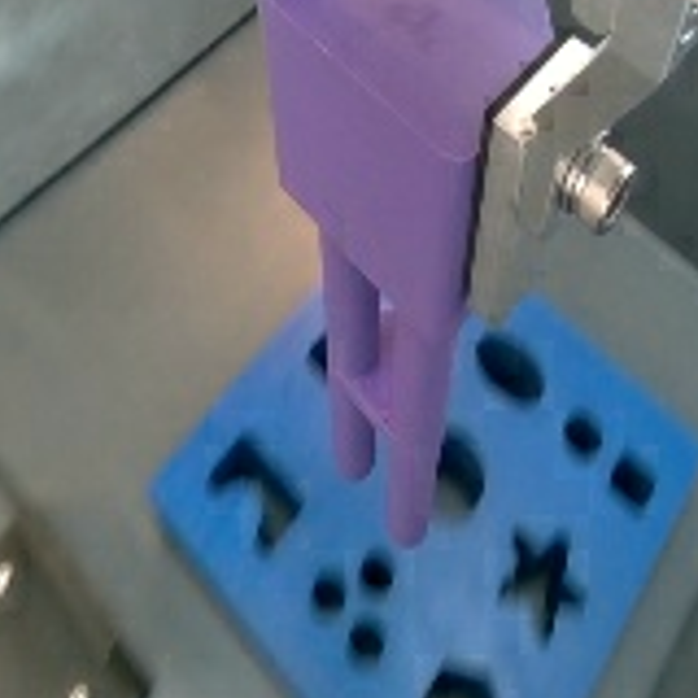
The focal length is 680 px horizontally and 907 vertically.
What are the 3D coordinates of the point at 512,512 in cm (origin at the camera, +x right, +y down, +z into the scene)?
(9.0, 6.7, 37.5)

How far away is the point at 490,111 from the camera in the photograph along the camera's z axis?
11.1 cm

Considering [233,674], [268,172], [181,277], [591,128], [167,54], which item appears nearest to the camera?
[591,128]

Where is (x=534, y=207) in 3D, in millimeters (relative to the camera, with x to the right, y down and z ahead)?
(30, -17, 108)

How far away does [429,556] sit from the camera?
36.6 centimetres

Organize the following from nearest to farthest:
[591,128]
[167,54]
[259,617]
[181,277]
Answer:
1. [591,128]
2. [259,617]
3. [181,277]
4. [167,54]

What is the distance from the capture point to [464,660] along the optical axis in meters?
0.345

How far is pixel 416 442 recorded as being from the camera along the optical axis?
0.584 feet

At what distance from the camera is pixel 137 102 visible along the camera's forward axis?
561 millimetres

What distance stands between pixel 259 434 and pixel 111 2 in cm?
32.4

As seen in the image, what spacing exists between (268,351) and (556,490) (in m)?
0.179

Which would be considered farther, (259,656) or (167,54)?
(167,54)

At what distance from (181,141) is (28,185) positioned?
11.8 centimetres

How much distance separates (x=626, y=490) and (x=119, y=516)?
1.015 ft

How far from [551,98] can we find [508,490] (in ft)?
0.980

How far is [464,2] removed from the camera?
126 mm

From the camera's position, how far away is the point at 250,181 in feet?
1.751

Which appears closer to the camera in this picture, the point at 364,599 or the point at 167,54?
the point at 364,599

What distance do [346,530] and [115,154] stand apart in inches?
12.52

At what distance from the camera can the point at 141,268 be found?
502 mm

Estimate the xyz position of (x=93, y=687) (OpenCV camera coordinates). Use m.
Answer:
(-0.141, 0.140, 0.384)

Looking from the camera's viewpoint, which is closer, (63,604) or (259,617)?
(259,617)

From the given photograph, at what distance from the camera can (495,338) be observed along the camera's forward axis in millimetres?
430
